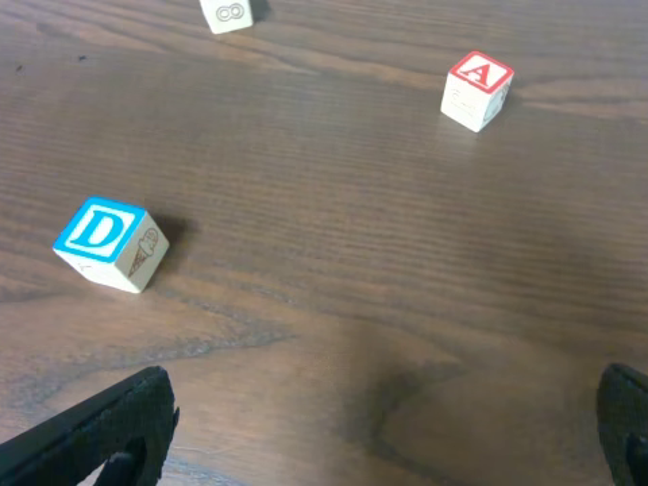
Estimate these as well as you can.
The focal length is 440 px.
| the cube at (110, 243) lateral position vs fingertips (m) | 0.117 left |
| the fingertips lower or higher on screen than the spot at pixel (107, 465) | higher |
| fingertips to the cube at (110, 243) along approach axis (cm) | 9.9 |
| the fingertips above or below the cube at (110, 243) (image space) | below |
